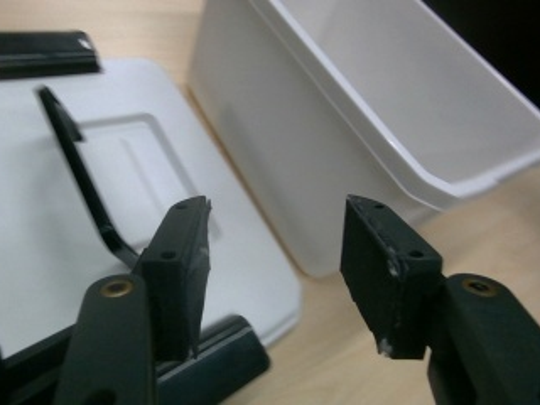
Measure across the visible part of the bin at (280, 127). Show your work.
Actual size ~ 21.3 cm
Edge pixels: (232, 156), (461, 37)
Apparent size = sqrt((461 - 232)**2 + (156 - 37)**2) = 258 px
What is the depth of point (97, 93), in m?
0.256
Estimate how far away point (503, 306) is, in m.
0.062
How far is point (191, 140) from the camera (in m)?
0.265
